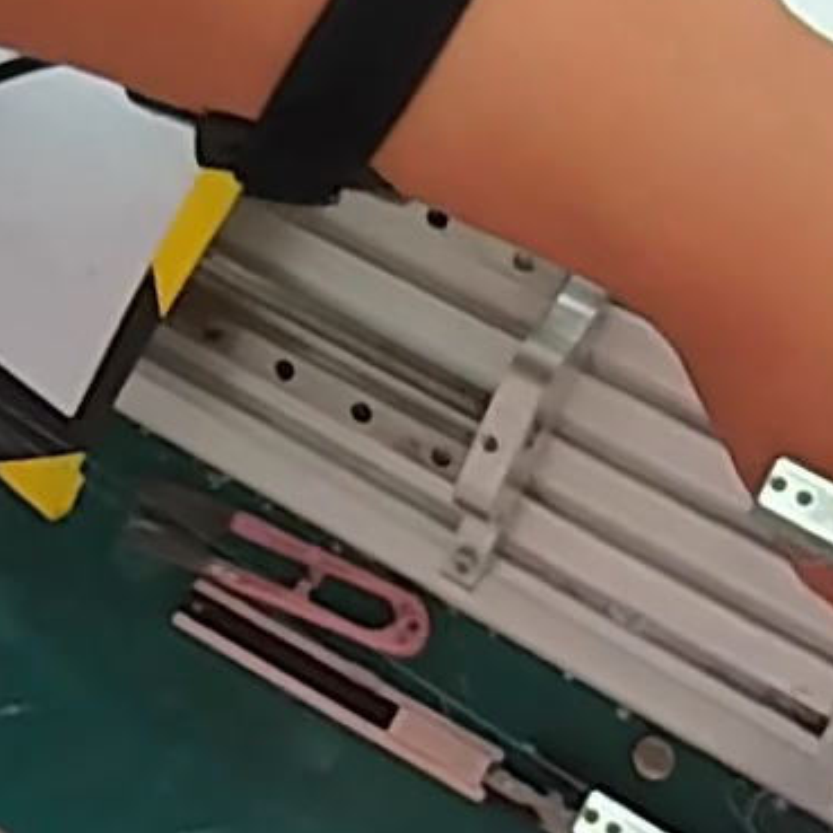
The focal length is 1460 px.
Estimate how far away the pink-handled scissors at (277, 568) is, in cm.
44.1
